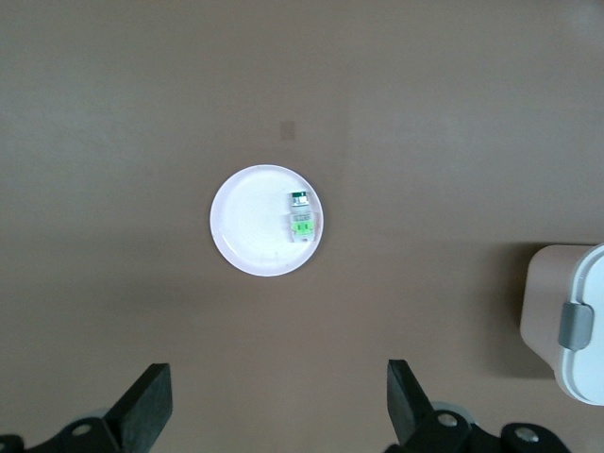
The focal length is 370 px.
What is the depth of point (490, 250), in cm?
63.4
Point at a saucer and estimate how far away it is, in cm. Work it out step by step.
Location: (247, 227)
Opposite edges: (212, 238), (320, 202)
Span in pixels = sqrt((320 - 212)^2 + (238 - 202)^2) = 114 px
Actual span ≈ 18.7 cm
Distance from the camera = focal length * actual span / span in pixels = 370 * 18.7 / 114 = 60.7 cm
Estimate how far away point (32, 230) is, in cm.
60.2
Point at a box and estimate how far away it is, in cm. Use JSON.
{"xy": [576, 326], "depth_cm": 49.1}
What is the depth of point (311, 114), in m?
0.593
